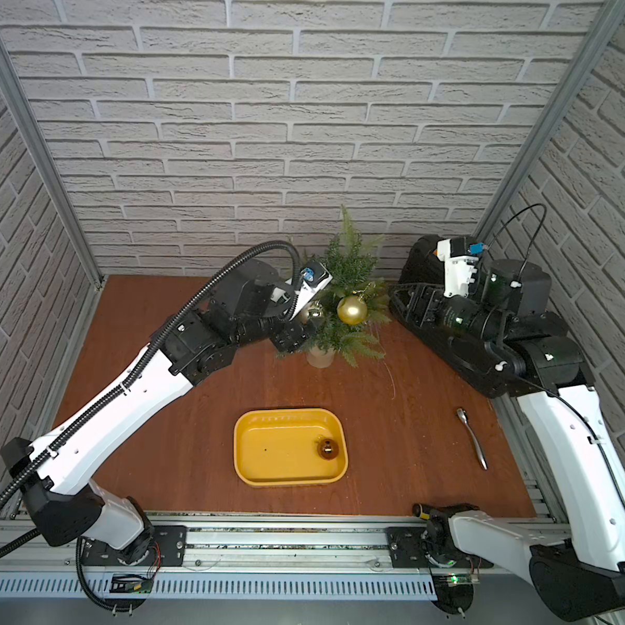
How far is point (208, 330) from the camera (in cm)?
46.1
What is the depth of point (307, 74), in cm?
80.8
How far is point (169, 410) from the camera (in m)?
0.949
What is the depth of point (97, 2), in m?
0.713
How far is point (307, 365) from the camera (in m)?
1.027
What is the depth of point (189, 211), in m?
1.087
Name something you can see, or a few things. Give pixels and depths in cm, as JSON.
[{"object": "white tree pot", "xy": [317, 359], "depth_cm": 100.3}, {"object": "metal spoon", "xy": [462, 413], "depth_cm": 92.1}]
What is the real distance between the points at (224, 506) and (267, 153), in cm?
83.5
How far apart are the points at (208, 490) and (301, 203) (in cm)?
77.6
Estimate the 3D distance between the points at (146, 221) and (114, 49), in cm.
43.2
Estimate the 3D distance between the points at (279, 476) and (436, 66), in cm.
92.9
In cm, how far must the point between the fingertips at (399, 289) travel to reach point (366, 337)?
18.7
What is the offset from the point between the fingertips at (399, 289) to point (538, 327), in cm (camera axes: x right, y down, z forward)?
10.4, 6.1, -19.3
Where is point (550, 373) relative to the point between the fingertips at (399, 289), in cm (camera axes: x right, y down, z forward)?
8.3, 11.3, -24.1
